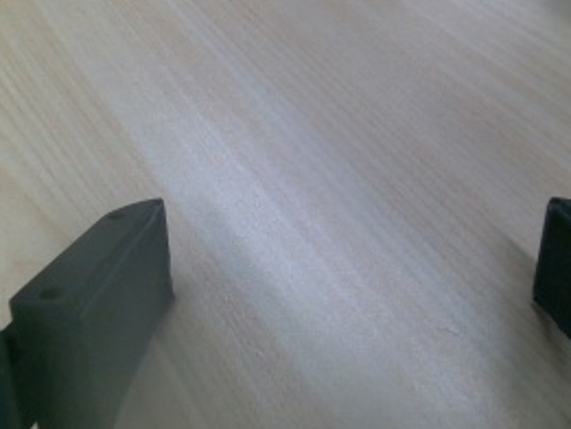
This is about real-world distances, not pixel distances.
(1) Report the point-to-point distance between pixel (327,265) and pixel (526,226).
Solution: 0.048 m
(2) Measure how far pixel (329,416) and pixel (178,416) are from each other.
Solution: 0.030 m
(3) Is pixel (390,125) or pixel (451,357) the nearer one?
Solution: Pixel (451,357)
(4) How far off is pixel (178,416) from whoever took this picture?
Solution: 0.097 m
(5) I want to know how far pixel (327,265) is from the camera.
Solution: 0.109 m
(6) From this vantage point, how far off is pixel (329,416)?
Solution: 0.095 m
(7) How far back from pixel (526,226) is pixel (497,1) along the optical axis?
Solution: 0.033 m
